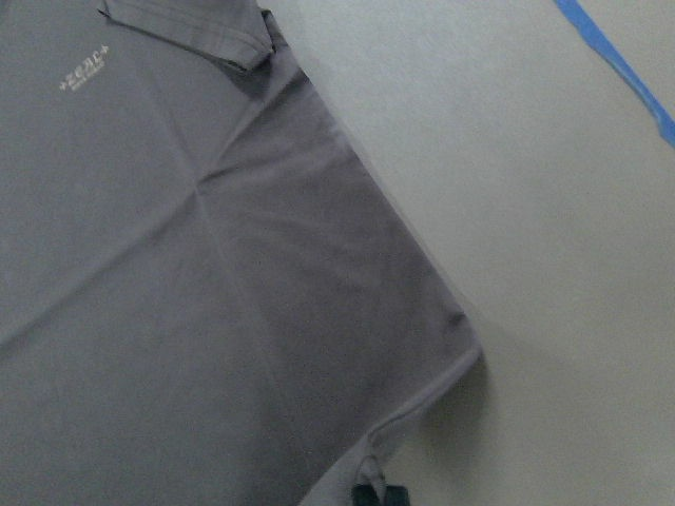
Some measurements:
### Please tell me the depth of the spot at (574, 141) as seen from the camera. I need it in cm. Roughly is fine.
27 cm

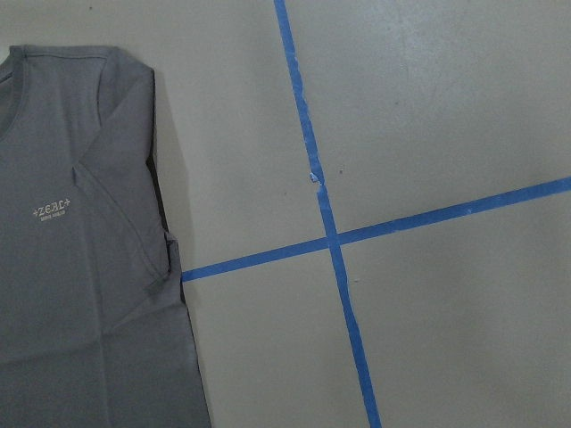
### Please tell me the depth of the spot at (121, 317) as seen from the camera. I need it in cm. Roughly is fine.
42 cm

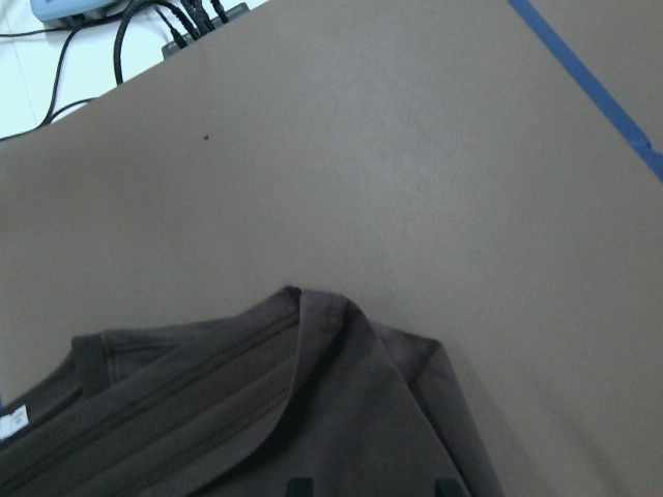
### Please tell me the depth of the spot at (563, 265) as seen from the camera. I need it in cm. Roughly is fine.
25 cm

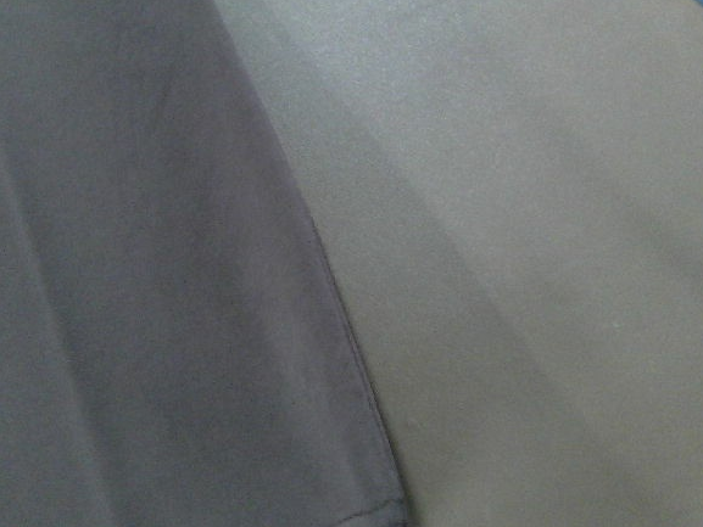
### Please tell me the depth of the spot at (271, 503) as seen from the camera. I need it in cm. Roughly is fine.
19 cm

